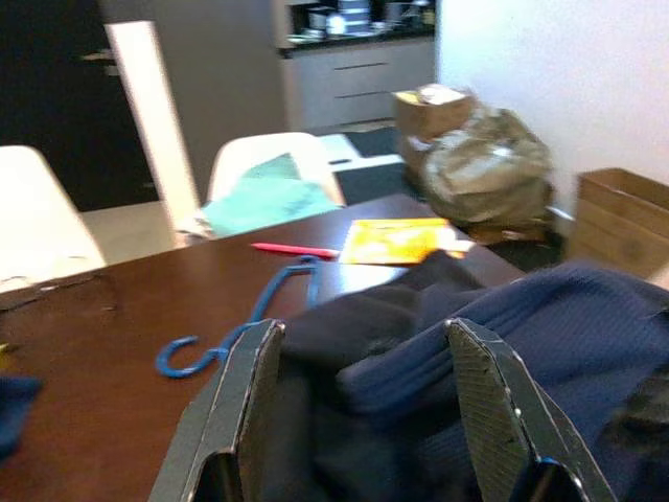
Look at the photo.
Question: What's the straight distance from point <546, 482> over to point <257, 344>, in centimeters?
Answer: They're about 6.0 cm apart.

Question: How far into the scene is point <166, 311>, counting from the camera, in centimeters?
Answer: Somewhere near 47.0 cm.

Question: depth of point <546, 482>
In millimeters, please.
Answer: Close to 68 mm.

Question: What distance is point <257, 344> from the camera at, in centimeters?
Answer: About 9.5 cm from the camera.

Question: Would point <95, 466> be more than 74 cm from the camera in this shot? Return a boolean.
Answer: false

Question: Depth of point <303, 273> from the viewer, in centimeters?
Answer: Around 52.6 cm.

